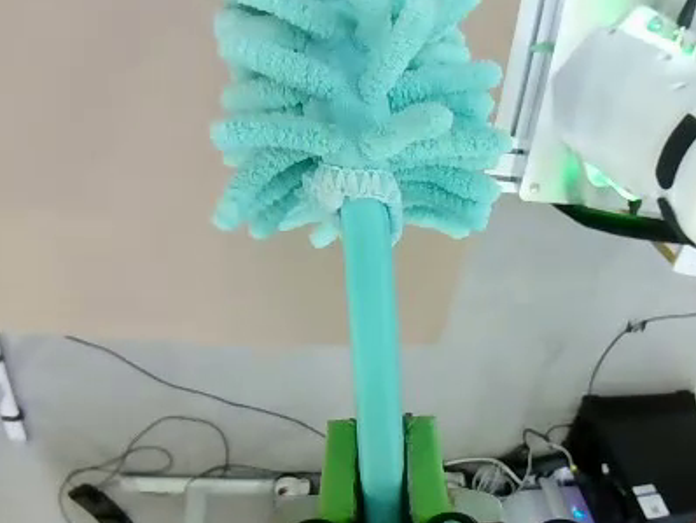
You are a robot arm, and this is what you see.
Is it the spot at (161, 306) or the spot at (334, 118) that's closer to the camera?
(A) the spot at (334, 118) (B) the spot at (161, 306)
(A)
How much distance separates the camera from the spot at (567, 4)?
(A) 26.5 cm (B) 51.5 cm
(B)
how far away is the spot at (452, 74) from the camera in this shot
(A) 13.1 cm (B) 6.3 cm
(A)
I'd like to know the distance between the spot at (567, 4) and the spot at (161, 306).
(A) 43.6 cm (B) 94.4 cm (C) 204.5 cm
(A)
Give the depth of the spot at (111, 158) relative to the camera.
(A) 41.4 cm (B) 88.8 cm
(A)
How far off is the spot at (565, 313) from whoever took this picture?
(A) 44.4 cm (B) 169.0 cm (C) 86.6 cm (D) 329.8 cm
(B)
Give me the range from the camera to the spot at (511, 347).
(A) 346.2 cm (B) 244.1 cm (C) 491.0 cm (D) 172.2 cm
(D)
